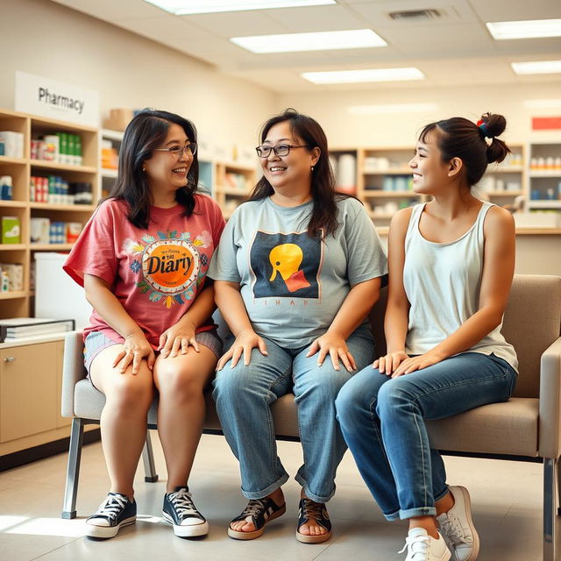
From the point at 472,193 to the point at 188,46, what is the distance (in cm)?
479

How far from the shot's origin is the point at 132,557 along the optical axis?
2264 mm

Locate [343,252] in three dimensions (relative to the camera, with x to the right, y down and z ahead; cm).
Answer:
(20, -9, 256)

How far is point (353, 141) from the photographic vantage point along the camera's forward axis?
9203 mm

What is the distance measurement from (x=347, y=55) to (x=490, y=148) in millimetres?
4997

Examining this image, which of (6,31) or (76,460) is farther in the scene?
(6,31)

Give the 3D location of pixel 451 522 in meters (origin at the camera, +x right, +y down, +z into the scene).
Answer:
(0.47, 0.66, 2.18)

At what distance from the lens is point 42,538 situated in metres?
2.45

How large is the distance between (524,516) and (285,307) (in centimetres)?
108

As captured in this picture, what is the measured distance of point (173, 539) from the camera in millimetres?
2412

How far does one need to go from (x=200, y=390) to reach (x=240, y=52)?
16.8 ft

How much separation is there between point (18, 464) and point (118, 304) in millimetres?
1196

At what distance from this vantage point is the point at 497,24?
6.13 meters

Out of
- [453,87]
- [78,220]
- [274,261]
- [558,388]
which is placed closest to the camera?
[558,388]

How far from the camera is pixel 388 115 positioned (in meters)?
9.05

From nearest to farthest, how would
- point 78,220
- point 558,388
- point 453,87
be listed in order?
point 558,388, point 78,220, point 453,87

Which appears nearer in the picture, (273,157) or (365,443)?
(365,443)

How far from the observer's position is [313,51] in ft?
23.0

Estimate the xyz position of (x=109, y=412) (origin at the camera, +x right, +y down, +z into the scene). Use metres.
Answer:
(-0.52, 0.40, 2.41)

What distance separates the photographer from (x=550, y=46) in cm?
676

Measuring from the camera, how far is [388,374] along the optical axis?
2.25 meters

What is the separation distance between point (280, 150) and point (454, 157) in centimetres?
56

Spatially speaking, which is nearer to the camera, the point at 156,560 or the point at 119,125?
the point at 156,560
